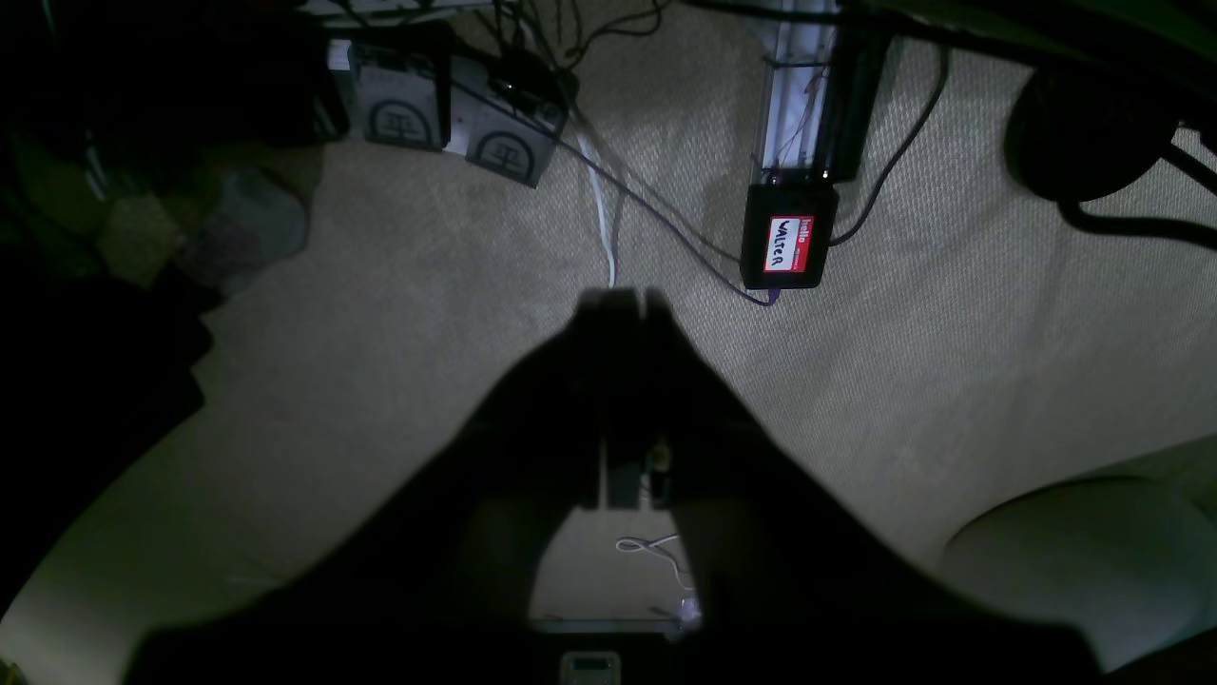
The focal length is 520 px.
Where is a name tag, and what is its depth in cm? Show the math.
Position in the image: (789, 237)
Endpoints: (784, 272), (792, 216)
Size in pixels = √((792 - 784)² + (272 - 216)²) = 57 px
True size ≈ 6.8 cm
Depth = focal length × true size / size in pixels = 520 × 6.8 / 57 = 62.0 cm
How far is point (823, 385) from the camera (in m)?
0.851
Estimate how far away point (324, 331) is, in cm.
80.0
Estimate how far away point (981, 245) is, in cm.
68.0
